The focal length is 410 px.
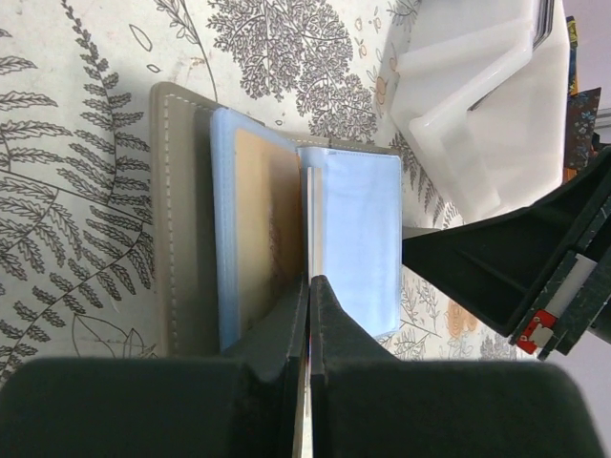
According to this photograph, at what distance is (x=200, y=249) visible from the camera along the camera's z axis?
0.114 metres

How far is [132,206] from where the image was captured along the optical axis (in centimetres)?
12.6

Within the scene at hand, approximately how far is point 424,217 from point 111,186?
0.218 metres

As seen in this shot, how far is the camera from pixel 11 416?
0.103ft

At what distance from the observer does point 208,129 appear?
0.383ft

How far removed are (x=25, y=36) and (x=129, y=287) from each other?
71 mm

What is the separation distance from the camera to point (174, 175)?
10.7 cm

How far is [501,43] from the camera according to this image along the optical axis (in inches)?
8.31

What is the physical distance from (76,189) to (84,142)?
1.3cm

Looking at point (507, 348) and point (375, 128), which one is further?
point (507, 348)

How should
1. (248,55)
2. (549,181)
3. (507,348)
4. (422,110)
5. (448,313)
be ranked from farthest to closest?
1. (507,348)
2. (448,313)
3. (549,181)
4. (422,110)
5. (248,55)

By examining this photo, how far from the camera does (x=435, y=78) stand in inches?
9.12

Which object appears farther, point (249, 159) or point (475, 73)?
point (475, 73)

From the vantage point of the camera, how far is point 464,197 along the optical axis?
10.26 inches

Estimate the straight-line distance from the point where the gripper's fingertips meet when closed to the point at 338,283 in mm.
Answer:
37

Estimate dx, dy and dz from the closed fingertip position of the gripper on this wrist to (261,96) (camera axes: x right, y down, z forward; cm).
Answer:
(-2.0, -7.4, 1.9)

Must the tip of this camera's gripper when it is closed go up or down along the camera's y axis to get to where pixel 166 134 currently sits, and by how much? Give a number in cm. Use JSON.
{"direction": "up", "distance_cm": 4.5}

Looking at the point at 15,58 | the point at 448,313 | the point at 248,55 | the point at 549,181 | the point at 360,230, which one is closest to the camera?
the point at 15,58

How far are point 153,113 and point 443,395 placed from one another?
10.0cm

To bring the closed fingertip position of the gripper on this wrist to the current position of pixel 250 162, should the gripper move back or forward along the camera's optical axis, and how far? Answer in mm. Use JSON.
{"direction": "back", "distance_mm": 27}

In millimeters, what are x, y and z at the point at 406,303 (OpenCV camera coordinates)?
(66, 49, 265)

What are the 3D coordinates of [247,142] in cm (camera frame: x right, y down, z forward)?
(-1.7, -2.5, 12.1)

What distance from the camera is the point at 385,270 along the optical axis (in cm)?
20.5

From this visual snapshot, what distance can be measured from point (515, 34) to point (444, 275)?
13.0 centimetres

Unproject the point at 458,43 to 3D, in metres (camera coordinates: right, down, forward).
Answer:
(0.087, -0.105, 0.229)

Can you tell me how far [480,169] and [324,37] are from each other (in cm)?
12.5

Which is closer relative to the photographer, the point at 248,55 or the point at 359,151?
the point at 248,55
